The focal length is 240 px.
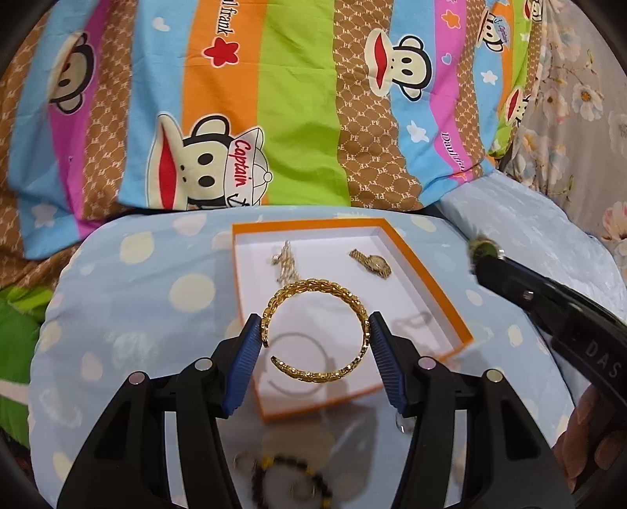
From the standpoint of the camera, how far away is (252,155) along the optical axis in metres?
0.37

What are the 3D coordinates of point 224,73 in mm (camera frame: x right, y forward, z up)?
(-148, 301, 304)

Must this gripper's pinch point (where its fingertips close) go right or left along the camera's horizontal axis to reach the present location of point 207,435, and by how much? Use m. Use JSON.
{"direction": "left", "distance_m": 0.027}

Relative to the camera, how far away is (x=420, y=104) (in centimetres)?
45.9

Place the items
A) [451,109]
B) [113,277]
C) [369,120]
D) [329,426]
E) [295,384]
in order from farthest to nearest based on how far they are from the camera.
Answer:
[451,109] → [369,120] → [113,277] → [295,384] → [329,426]

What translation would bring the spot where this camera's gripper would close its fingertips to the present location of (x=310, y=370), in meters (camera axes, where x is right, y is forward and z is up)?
(-0.002, 0.055, -0.063)

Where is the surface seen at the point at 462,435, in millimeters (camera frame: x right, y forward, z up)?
(138, 143, -167)

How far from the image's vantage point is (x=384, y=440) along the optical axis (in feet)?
0.47

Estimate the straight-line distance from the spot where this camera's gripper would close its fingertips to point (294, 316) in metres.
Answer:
0.10

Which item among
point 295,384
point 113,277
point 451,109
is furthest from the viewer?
point 451,109

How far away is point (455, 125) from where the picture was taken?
521 millimetres

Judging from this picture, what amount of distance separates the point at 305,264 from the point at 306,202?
160 mm

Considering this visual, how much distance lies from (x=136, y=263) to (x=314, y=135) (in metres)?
0.34

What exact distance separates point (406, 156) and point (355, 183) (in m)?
0.15

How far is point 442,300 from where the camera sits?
0.773 ft

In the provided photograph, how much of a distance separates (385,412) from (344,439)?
4.1cm

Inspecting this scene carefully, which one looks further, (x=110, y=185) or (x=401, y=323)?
(x=110, y=185)

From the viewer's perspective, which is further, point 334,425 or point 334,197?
point 334,197

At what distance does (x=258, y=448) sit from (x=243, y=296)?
5.64 inches

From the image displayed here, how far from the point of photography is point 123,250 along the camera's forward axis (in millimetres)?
238

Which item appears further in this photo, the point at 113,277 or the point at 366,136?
the point at 366,136

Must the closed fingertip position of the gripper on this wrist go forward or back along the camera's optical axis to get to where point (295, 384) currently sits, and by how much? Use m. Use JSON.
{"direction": "forward", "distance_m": 0.044}

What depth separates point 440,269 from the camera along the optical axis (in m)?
0.31

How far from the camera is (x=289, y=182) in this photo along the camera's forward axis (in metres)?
0.40

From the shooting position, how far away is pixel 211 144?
33.1 centimetres

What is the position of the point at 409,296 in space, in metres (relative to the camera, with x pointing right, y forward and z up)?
(0.113, 0.265, -0.050)

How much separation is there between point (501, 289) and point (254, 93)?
16.71 inches
